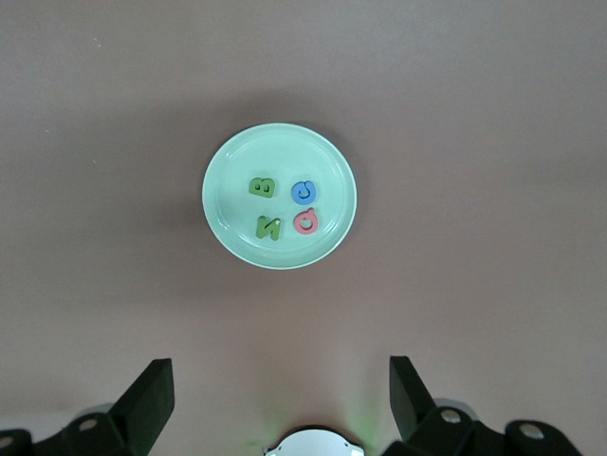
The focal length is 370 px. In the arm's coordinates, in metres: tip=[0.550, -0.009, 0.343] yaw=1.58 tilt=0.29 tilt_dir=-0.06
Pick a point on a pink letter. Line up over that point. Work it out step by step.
Pink letter: at (305, 222)
Going straight down, the gripper lands at: (299, 172)
Offset right in the picture ≈ 0.008 m
Offset up in the picture ≈ -0.069 m
Picture right, in the arm's axes = (cos(yaw), sin(yaw)) = (cos(1.58), sin(1.58)) = (-0.009, 1.000)
Picture up, in the arm's axes = (-sin(yaw), cos(yaw)) = (-1.000, -0.009)
Move = offset right × picture right + offset up × picture up = 0.008 × (-0.009, 1.000) + (-0.069) × (-1.000, -0.009) = (0.069, 0.009) m
Target = tip + move = (0.550, -0.009) + (0.069, 0.009) = (0.619, 0.000) m
Length of the move = √(0.069² + 0.009²) = 0.070 m
Lined up to begin with (within 0.02 m)? 0.070 ≥ 0.02, so no
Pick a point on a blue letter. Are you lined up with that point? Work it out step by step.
Blue letter: at (303, 191)
Going straight down, the gripper lands at: (299, 172)
Offset right in the picture ≈ 0.006 m
Offset up in the picture ≈ -0.025 m
Picture right, in the arm's axes = (cos(yaw), sin(yaw)) = (cos(1.58), sin(1.58)) = (-0.009, 1.000)
Picture up, in the arm's axes = (-sin(yaw), cos(yaw)) = (-1.000, -0.009)
Move = offset right × picture right + offset up × picture up = 0.006 × (-0.009, 1.000) + (-0.025) × (-1.000, -0.009) = (0.025, 0.006) m
Target = tip + move = (0.550, -0.009) + (0.025, 0.006) = (0.575, -0.003) m
Length of the move = √(0.025² + 0.006²) = 0.026 m
Lined up (within 0.02 m)? 0.026 ≥ 0.02, so no
